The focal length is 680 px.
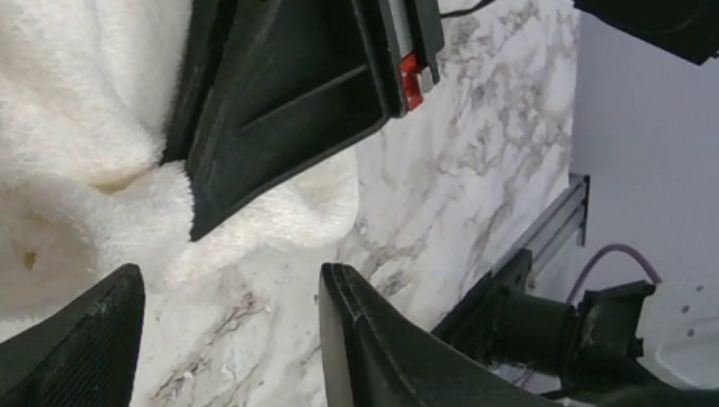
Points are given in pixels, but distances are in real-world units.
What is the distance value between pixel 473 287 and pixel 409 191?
0.552 feet

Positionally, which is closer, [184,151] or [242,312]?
[184,151]

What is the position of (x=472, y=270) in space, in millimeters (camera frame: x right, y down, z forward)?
(87, 53, 558)

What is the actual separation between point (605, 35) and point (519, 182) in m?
0.244

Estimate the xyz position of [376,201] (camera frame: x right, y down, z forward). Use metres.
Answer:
(0.009, -0.001, 0.393)

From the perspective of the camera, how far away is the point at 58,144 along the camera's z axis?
0.586 feet

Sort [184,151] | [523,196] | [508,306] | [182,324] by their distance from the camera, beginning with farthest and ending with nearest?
[523,196] > [508,306] > [182,324] > [184,151]

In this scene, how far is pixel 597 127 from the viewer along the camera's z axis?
2.669 feet

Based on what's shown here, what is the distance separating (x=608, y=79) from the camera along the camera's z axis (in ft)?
2.579

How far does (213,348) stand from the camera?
0.281m

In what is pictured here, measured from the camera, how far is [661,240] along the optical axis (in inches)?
32.51

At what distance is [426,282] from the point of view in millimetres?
478

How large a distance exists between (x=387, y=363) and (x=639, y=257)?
0.819 m

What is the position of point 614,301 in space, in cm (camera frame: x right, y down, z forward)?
(18.8, 7.3, 53.8)

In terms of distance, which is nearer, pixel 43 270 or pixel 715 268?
pixel 43 270

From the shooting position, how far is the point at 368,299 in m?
0.118

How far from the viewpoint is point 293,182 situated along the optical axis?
253mm

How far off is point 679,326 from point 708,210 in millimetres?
357

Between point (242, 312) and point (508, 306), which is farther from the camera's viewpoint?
point (508, 306)

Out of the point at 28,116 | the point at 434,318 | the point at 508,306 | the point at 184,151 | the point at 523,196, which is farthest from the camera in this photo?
the point at 523,196

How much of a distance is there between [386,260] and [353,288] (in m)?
0.292

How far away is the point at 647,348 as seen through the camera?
0.496m

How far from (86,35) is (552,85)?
0.567 meters
